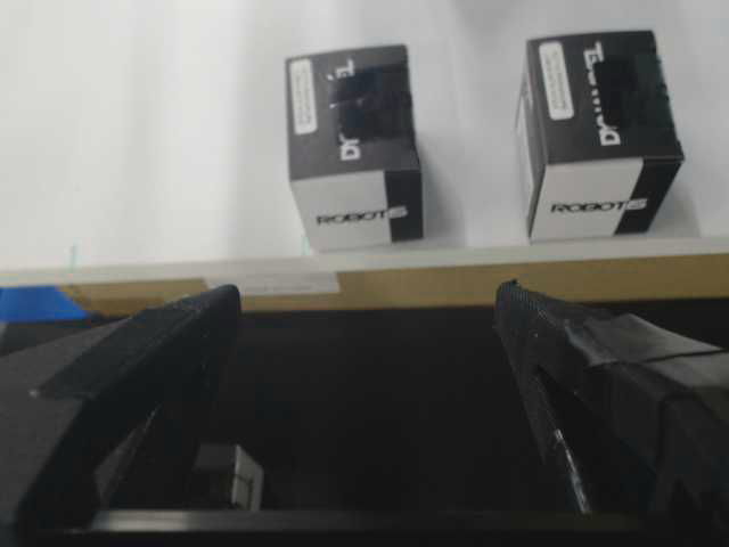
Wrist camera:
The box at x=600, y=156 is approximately 6.2 centimeters in width.
